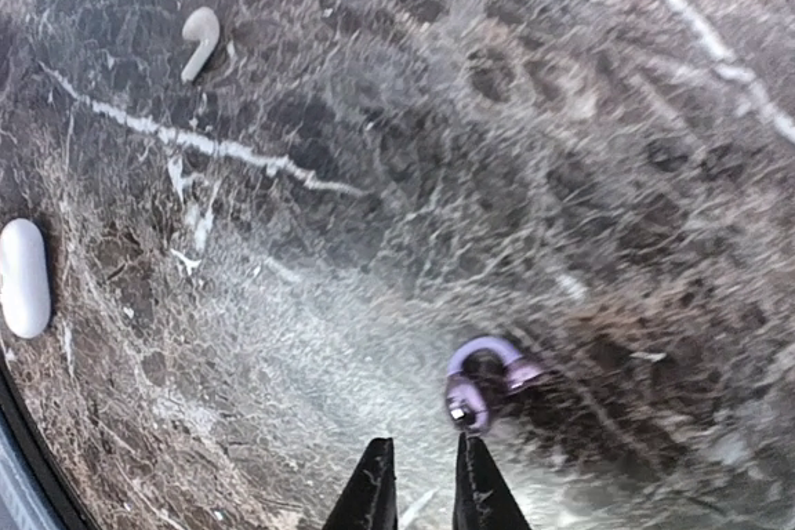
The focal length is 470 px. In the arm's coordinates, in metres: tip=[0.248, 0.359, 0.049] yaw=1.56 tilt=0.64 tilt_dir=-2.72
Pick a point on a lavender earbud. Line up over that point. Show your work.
Lavender earbud: at (468, 410)
Going straight down, the gripper lands at: (424, 458)
Offset right in the image ~ 0.001 m
Offset up in the image ~ 0.001 m
Image right, in the arm's axes = (cos(yaw), sin(yaw)) = (cos(1.56), sin(1.56)) = (0.011, 1.000)
Image up, in the arm's axes = (-sin(yaw), cos(yaw)) = (-1.000, 0.011)
Move = offset right * image right + offset up * image up = 0.001 * (0.011, 1.000) + 0.001 * (-1.000, 0.011) = (-0.001, 0.001) m
New position = tip + move = (0.248, 0.359) + (-0.001, 0.001) = (0.247, 0.360) m
Distance to move = sqrt((-0.001)**2 + 0.001**2) = 0.001 m
Lined up before the move (within 0.02 m)? 0.001 < 0.02, so yes
